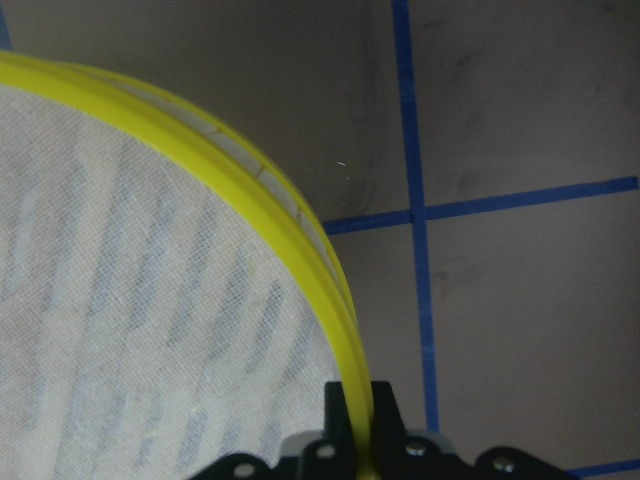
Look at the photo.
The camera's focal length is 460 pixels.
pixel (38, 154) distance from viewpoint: 137 mm
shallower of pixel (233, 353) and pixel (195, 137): pixel (195, 137)
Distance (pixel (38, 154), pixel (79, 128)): 16 mm
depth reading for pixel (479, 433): 367 mm
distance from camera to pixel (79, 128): 134 mm
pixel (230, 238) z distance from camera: 147 mm
